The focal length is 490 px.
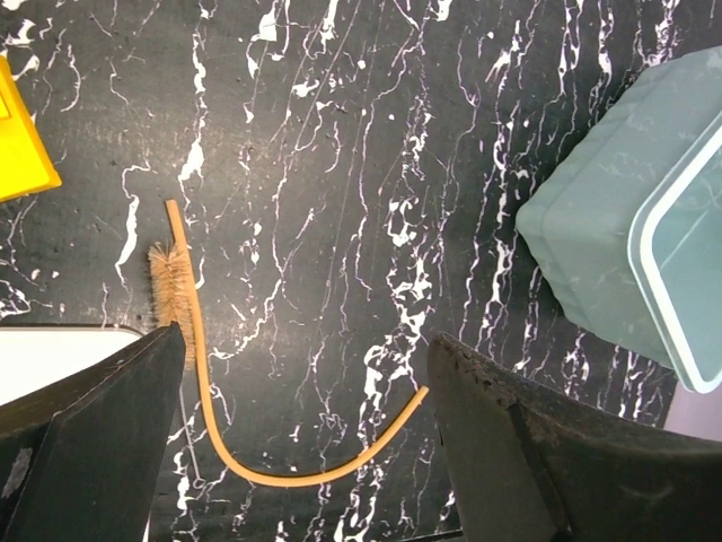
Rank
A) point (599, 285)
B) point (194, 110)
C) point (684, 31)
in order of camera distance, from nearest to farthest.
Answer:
point (194, 110) < point (599, 285) < point (684, 31)

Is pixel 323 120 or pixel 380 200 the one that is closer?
pixel 323 120

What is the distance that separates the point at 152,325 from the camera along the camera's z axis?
34.0cm

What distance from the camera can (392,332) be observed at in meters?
0.455

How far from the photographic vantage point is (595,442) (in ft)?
0.219

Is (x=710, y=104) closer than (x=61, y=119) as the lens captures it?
No

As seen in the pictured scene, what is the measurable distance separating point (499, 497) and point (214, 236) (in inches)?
11.73

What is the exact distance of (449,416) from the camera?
0.416 ft

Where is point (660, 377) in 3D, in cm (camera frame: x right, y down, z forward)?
(41.2, 14.8, 71.4)

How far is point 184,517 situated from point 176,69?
346 mm

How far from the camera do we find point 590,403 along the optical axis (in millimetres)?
642

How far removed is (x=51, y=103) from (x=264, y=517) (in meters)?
0.370

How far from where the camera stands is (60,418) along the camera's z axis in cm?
7.3

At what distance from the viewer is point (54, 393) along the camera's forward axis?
85mm

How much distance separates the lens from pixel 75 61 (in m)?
0.284

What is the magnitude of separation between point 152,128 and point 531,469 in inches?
12.39

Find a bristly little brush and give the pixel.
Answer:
(169,283)

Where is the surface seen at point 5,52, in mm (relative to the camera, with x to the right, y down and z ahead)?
(-209, -129, 265)
